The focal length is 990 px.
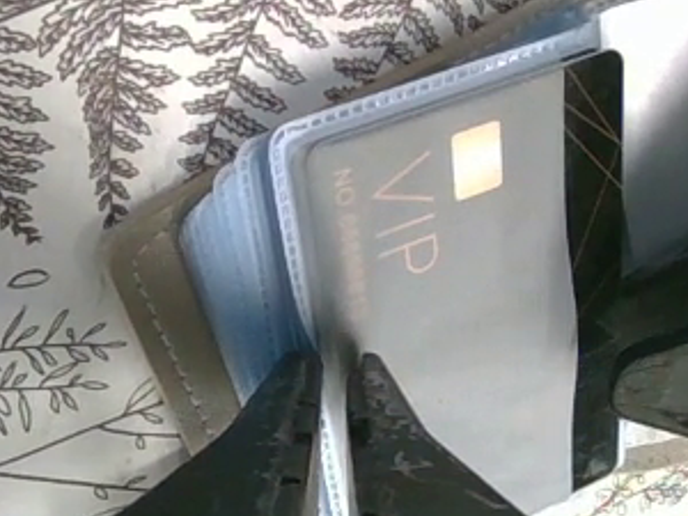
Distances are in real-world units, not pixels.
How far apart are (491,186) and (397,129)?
2.0 cm

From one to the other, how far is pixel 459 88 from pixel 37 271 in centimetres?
6.3

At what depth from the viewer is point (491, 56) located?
14.2 centimetres

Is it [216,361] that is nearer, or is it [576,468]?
[216,361]

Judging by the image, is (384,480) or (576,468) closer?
(384,480)

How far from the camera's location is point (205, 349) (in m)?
0.141

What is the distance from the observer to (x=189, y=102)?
12.9 centimetres

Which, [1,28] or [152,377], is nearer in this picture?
[1,28]

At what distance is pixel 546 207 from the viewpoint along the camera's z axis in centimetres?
15.6

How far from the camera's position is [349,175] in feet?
0.447

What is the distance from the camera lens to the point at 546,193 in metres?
0.154

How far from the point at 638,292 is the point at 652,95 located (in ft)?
0.114

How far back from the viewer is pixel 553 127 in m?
0.149

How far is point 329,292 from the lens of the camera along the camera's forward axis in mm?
143

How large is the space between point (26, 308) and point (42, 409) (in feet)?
0.053

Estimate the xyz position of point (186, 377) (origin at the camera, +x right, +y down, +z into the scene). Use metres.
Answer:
(-0.023, 0.017, 0.142)

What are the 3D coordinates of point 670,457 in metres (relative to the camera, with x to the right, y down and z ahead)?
(0.079, 0.048, 0.237)

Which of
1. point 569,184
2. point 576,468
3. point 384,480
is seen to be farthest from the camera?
point 576,468

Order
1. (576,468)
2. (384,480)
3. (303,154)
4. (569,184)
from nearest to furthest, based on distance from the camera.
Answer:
(384,480), (303,154), (569,184), (576,468)

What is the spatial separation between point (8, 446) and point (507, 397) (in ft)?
0.268

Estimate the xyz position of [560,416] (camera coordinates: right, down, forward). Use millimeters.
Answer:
(39, 28, 177)

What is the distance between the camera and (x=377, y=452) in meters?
0.101
